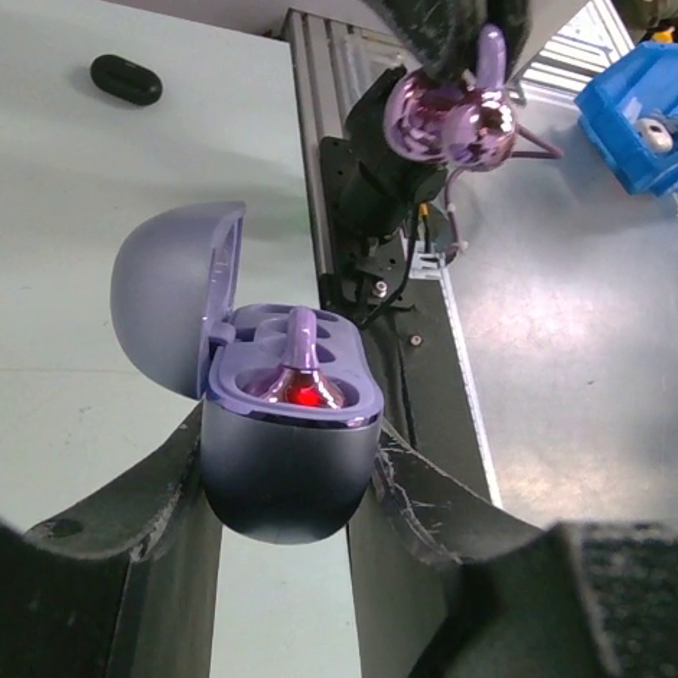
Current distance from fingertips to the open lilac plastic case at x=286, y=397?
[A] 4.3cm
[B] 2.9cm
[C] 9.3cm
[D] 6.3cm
D
